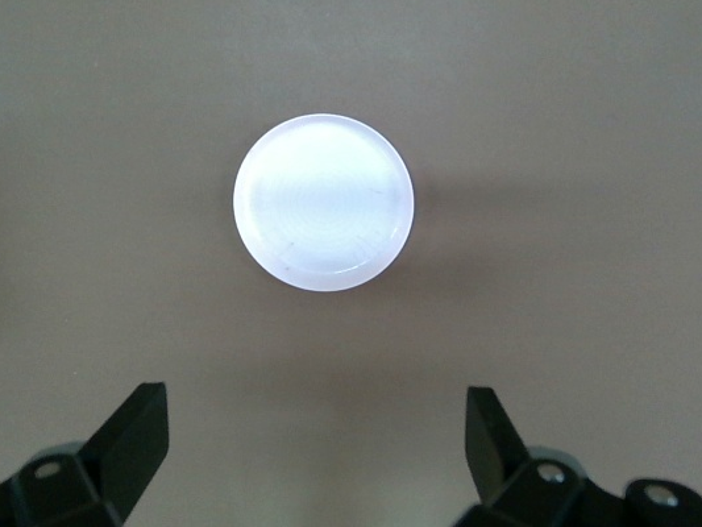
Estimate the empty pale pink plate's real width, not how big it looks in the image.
18.4 centimeters

